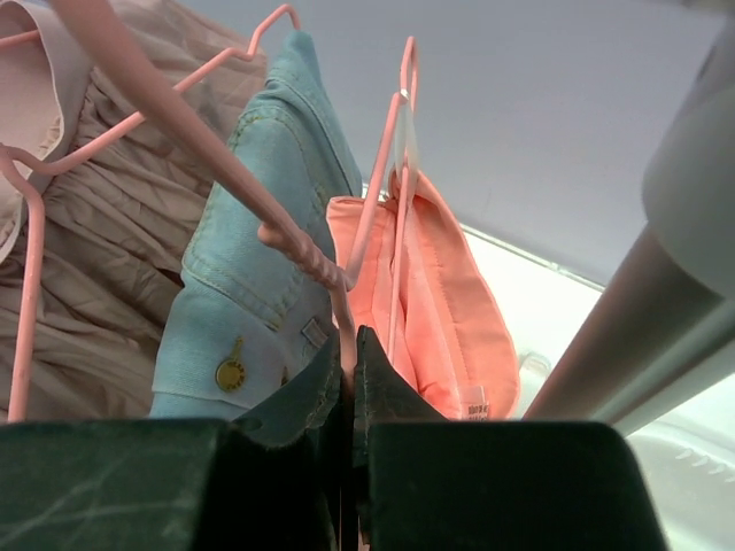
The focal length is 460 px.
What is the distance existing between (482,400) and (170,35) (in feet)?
1.20

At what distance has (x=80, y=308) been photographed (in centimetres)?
28.5

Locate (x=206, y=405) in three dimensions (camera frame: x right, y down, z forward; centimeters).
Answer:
(-8.3, 6.5, 23.0)

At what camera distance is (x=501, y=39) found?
0.40 meters

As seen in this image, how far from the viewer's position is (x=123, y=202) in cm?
29.8

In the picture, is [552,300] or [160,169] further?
[552,300]

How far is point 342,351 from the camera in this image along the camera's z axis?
119 millimetres

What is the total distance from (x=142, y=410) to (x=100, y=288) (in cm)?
8.9

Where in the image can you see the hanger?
(385,147)

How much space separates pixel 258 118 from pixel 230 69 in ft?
0.51

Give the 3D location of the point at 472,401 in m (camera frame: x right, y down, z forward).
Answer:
(0.064, 0.077, 0.283)

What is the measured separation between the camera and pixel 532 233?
58.4cm

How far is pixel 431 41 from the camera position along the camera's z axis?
1.430 feet

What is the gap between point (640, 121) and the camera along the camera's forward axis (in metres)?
0.39

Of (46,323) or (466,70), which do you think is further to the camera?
(466,70)

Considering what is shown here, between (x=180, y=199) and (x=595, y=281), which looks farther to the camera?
(x=595, y=281)

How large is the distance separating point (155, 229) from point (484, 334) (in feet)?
0.78

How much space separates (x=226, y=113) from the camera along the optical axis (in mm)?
396
